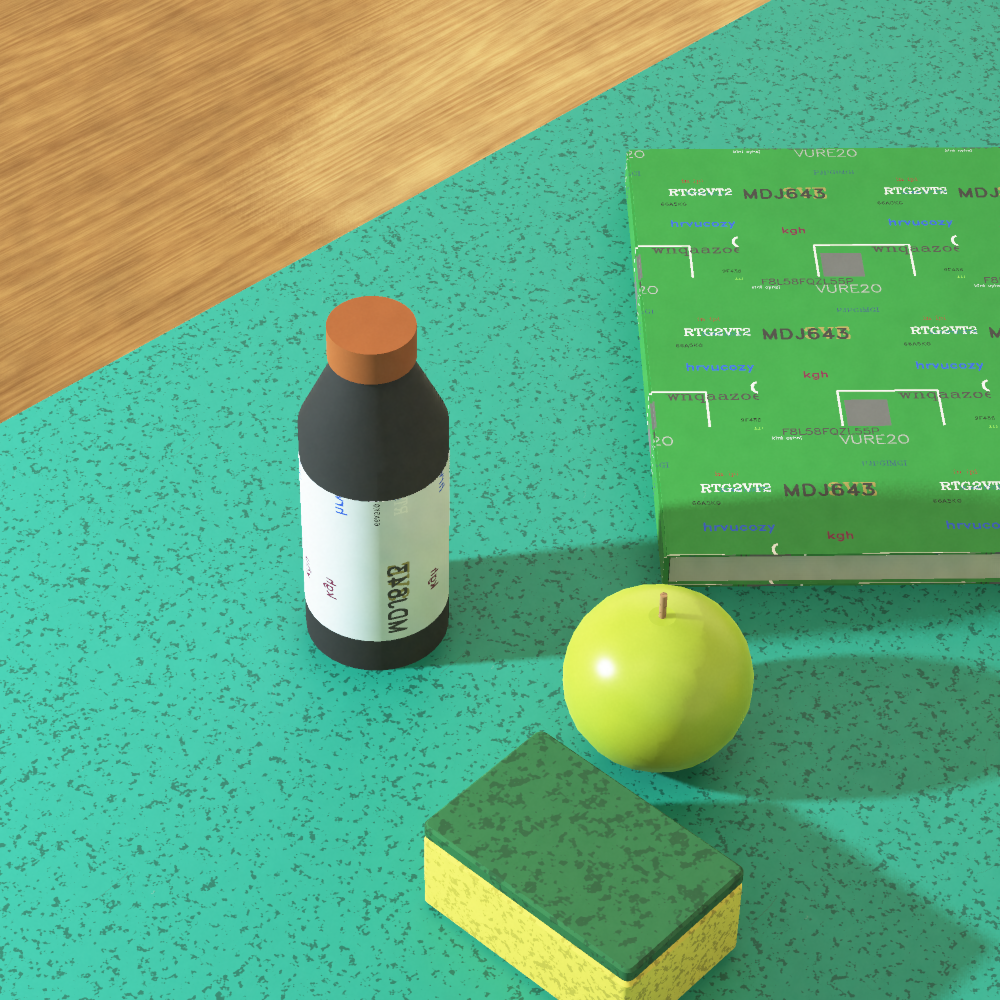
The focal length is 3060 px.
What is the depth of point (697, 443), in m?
1.149
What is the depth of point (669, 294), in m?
1.213
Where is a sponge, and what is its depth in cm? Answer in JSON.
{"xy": [580, 879], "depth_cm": 96.6}
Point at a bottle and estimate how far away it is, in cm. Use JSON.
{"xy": [374, 493], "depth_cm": 102.5}
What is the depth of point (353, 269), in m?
1.247
